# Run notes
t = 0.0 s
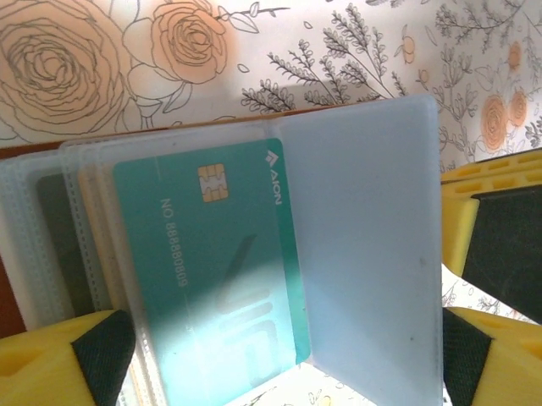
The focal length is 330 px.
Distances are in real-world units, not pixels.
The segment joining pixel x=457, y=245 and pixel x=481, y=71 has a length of 15.0 centimetres.
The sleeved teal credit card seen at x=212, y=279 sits 10.3 centimetres from the camera.
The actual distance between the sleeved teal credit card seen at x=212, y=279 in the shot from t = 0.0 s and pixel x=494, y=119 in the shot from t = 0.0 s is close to 23.5 centimetres.
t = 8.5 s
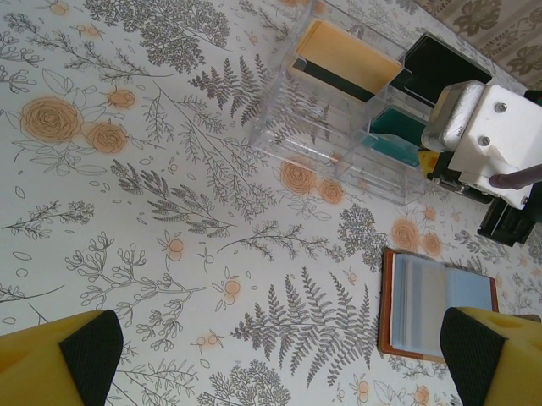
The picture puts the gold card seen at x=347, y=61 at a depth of 29.1 centimetres.
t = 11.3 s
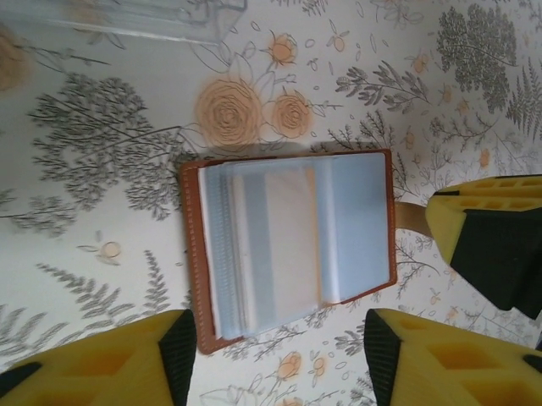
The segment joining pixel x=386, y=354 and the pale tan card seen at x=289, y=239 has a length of 11.9 centimetres.
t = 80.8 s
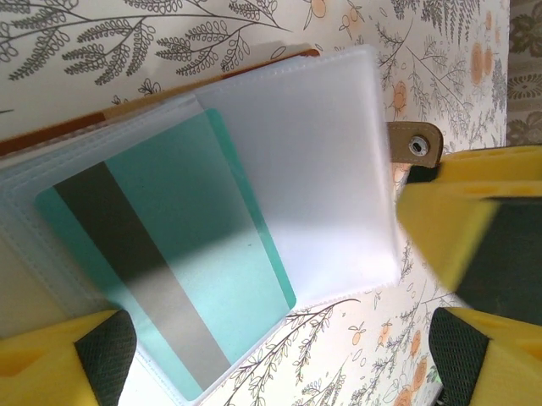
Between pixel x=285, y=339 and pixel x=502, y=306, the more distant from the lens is pixel x=285, y=339.
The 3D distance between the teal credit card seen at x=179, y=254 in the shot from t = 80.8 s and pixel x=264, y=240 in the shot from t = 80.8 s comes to 3.4 centimetres.
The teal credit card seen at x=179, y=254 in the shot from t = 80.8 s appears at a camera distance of 10.1 centimetres.
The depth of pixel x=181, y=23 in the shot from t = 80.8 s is 10.6 centimetres.
